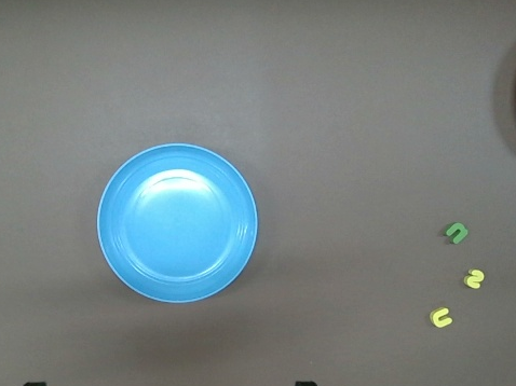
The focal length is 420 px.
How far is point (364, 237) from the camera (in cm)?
54.9
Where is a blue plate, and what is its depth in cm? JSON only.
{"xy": [177, 217], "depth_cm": 53.3}
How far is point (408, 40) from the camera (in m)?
0.526
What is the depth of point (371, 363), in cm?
56.7
